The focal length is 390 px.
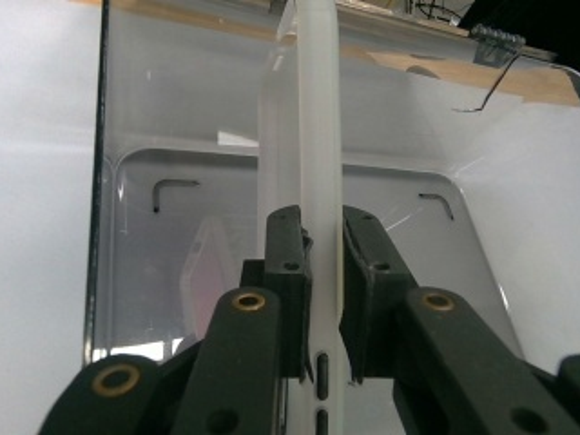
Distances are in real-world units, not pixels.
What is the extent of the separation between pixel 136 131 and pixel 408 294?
0.173 meters

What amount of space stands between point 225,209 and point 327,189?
0.367 ft

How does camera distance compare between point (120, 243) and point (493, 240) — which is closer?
point (120, 243)

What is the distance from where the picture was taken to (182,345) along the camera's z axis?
0.163 meters

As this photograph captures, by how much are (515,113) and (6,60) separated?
0.386m

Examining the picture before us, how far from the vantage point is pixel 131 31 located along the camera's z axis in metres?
0.230

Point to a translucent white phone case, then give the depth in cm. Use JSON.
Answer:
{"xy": [318, 109], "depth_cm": 9.8}

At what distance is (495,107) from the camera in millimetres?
351

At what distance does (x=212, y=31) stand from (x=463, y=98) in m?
0.214

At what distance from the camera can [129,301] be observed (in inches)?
6.38

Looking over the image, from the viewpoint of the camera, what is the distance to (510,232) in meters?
0.281

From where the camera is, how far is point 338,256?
95 millimetres

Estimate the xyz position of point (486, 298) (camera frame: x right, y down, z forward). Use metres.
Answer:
(0.120, 0.049, 0.242)

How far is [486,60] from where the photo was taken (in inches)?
7.50

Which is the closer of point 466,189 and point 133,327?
point 133,327

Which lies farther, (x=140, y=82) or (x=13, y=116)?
(x=140, y=82)

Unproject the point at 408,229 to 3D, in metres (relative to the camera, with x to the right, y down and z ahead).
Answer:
(0.073, 0.007, 0.244)

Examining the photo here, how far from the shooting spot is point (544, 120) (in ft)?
1.231
